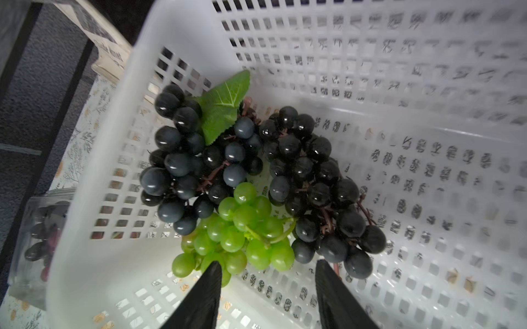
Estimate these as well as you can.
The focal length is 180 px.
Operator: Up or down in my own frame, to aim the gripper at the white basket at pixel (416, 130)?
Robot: up
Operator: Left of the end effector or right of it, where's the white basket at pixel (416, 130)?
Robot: right
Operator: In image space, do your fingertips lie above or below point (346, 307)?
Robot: above
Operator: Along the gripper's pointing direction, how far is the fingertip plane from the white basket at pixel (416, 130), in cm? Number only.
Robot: 8.4
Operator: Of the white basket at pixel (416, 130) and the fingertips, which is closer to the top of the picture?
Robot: the white basket at pixel (416, 130)
